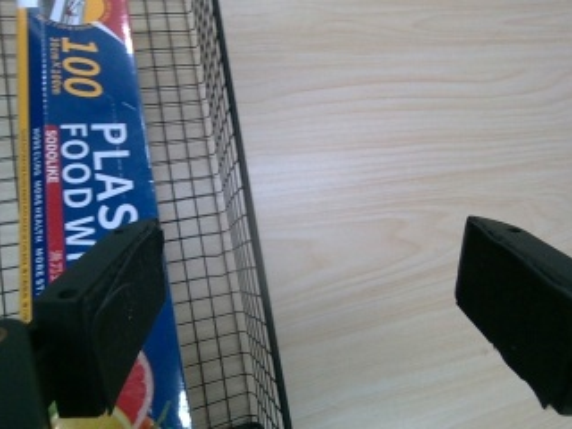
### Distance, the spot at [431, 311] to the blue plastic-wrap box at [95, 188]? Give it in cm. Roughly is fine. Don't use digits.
Twenty-four centimetres

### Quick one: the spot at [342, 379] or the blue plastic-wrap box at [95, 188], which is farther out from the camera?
The spot at [342, 379]

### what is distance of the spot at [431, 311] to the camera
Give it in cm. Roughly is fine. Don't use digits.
Twenty-nine centimetres

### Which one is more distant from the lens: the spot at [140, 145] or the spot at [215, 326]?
The spot at [215, 326]

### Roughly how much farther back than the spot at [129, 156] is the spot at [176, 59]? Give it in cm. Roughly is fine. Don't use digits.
Eleven centimetres

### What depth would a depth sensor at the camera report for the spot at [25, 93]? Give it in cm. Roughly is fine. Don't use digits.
Fifteen centimetres

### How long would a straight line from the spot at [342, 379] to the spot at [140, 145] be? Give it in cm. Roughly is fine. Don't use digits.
Twenty centimetres

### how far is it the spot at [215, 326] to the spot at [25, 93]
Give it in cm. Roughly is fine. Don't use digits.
Sixteen centimetres

